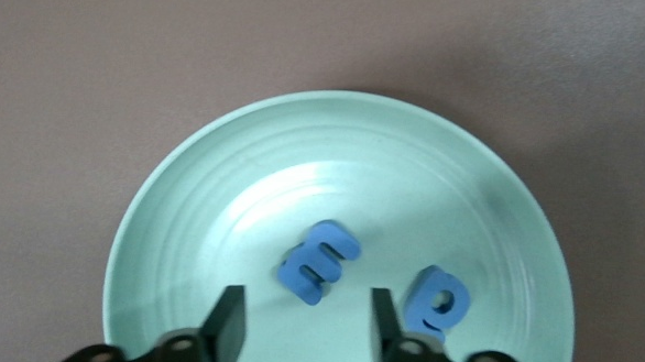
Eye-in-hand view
Q: In the image from the wrist camera, what shift lines the gripper up on the green plate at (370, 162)? (Unit: centimetres) Round it.
A: Right by 3 cm / up by 6 cm.
Q: How far forward along the approach axis does the green plate sit relative to the gripper's fingertips? (Unit: centimetres) Round it.
A: 3 cm.
